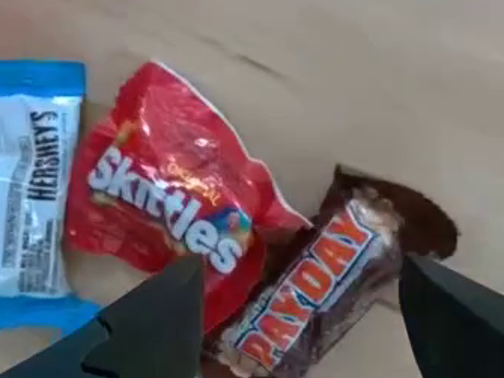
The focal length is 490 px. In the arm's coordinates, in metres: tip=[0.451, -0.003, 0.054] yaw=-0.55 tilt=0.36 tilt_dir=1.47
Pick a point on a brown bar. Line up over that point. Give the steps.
Brown bar: at (309, 292)
Spot straight below the gripper: (325, 256)
Offset right in the image ≈ -0.004 m
Offset up in the image ≈ -0.011 m
Image right, in the arm's axes = (cos(yaw), sin(yaw)) = (cos(-0.55), sin(-0.55)) = (0.853, -0.523)
Image up, in the arm's axes = (-sin(yaw), cos(yaw)) = (0.523, 0.853)
Move = offset right × image right + offset up × image up = -0.004 × (0.853, -0.523) + (-0.011) × (0.523, 0.853) = (-0.009, -0.007) m
New position = tip + move = (0.451, -0.003) + (-0.009, -0.007) = (0.442, -0.010) m
Distance to move = √((-0.009)² + (-0.007)²) = 0.011 m
Lined up before the move (within 0.02 m)? 0.011 < 0.02, so yes
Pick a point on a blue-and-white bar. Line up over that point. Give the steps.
Blue-and-white bar: at (24, 195)
Spot straight below the gripper: (325, 256)
Offset right in the image ≈ -0.096 m
Offset up in the image ≈ 0.017 m
Image right, in the arm's axes = (cos(yaw), sin(yaw)) = (cos(-0.55), sin(-0.55)) = (0.853, -0.523)
Image up, in the arm's axes = (-sin(yaw), cos(yaw)) = (0.523, 0.853)
Move = offset right × image right + offset up × image up = -0.096 × (0.853, -0.523) + 0.017 × (0.523, 0.853) = (-0.073, 0.065) m
New position = tip + move = (0.451, -0.003) + (-0.073, 0.065) = (0.378, 0.062) m
Distance to move = √((-0.073)² + 0.065²) = 0.098 m
Lined up before the move (within 0.02 m)? 0.098 ≥ 0.02, so no
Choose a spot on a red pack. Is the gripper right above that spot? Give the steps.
Red pack: at (173, 217)
Spot straight below the gripper: (325, 256)
Offset right in the image ≈ -0.046 m
Offset up in the image ≈ 0.012 m
Image right, in the arm's axes = (cos(yaw), sin(yaw)) = (cos(-0.55), sin(-0.55)) = (0.853, -0.523)
Image up, in the arm's axes = (-sin(yaw), cos(yaw)) = (0.523, 0.853)
Move = offset right × image right + offset up × image up = -0.046 × (0.853, -0.523) + 0.012 × (0.523, 0.853) = (-0.033, 0.034) m
New position = tip + move = (0.451, -0.003) + (-0.033, 0.034) = (0.418, 0.031) m
Distance to move = √((-0.033)² + 0.034²) = 0.047 m
Lined up (within 0.02 m)? 0.047 ≥ 0.02, so no
